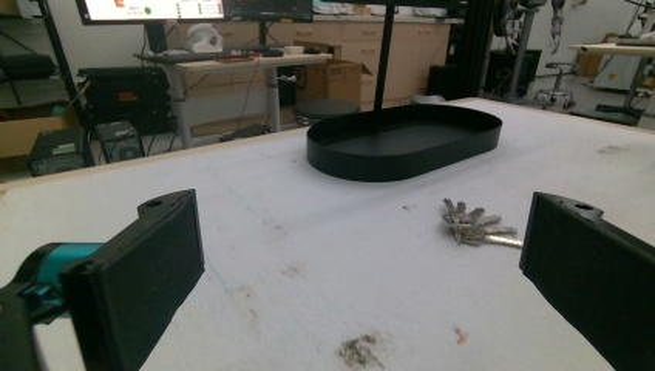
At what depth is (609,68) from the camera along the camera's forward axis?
13.362 ft

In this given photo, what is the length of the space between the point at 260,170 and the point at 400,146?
0.628 feet

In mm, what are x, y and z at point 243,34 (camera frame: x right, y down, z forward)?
(-552, -986, 2184)

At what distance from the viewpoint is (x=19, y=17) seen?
2.30 metres

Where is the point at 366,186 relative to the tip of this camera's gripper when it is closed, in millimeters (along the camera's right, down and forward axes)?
(30, -7, 225)

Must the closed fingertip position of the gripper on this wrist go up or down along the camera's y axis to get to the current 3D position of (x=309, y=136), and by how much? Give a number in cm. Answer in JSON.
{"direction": "up", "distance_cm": 6.7}

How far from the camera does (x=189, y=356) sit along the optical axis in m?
0.16

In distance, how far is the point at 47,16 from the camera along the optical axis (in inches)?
64.47

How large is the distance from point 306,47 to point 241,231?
2.42 m

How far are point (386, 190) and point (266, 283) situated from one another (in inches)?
6.47

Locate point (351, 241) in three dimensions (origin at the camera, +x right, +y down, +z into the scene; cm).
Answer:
(1.8, 4.2, 25.2)

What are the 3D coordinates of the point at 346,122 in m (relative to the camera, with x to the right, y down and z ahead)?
(0.027, -0.088, 0.474)

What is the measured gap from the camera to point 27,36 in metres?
2.37

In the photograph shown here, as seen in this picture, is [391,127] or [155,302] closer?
[155,302]

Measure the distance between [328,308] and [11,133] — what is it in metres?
2.31

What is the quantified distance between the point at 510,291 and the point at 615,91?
534.1 cm

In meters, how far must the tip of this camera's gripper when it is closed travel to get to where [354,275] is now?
0.12

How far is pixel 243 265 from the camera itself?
8.85 inches

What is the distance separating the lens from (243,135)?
2416 millimetres

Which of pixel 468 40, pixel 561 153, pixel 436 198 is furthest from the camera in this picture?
pixel 468 40

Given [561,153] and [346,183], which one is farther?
[561,153]

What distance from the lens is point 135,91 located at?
2.29m

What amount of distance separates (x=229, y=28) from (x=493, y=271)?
2.31 meters

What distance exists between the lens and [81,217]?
272 millimetres

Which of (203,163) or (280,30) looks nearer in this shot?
(203,163)

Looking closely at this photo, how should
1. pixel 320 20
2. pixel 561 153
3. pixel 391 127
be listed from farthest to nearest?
pixel 320 20, pixel 391 127, pixel 561 153

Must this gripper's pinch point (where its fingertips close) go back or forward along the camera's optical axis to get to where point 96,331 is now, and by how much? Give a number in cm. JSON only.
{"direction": "back", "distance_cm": 5.9}
